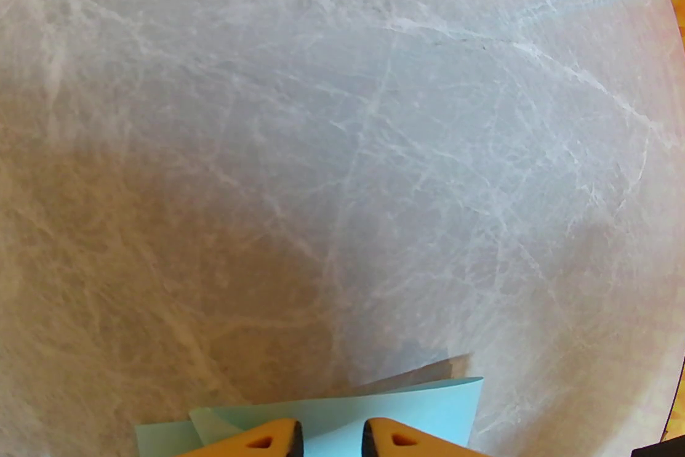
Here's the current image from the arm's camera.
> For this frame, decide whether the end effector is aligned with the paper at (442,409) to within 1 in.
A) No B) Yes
A
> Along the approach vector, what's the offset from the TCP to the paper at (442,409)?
13 mm.
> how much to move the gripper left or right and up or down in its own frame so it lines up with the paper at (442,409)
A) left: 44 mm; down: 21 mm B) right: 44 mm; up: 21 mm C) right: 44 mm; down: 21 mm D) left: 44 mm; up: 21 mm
C
